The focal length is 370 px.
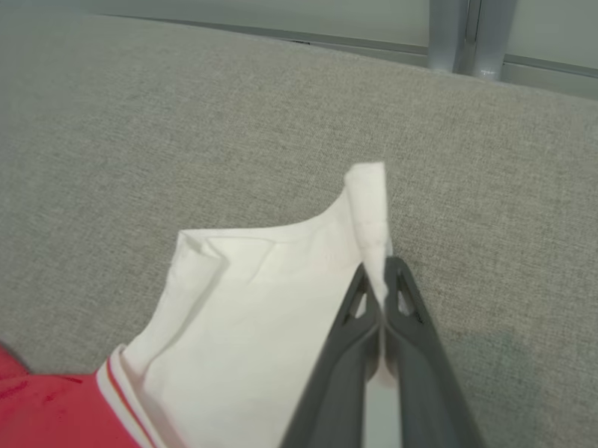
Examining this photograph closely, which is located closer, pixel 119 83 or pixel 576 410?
pixel 576 410

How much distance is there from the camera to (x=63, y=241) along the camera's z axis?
0.647 ft

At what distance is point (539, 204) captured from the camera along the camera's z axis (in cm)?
15.0

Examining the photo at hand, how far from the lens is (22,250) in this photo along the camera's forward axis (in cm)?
20.1

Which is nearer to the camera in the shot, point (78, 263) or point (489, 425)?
point (489, 425)

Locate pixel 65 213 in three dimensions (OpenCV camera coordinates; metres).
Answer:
(-0.115, -0.005, 0.204)

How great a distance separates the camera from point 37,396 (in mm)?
163

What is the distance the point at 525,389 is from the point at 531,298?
0.036m

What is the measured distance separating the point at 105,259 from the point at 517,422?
7.50 inches

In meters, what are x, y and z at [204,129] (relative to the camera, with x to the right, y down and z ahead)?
(-0.049, -0.050, 0.210)

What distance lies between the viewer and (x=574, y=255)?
13.8 centimetres

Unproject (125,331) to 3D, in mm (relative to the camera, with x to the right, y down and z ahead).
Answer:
(-74, 47, 171)

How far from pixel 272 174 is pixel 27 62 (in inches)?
7.76

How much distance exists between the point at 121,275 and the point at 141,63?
13.7 cm

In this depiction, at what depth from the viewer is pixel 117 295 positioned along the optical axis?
17.9cm

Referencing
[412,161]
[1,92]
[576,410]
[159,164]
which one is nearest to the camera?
[576,410]

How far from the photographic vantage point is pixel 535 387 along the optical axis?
4.86 inches

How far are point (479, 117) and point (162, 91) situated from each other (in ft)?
0.582

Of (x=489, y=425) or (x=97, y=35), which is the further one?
(x=97, y=35)

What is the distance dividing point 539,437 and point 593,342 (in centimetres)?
4.2

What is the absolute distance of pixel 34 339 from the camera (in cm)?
18.2

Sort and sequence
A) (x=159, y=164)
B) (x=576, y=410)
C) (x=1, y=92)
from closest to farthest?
(x=576, y=410) → (x=159, y=164) → (x=1, y=92)

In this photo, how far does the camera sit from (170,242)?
0.600ft
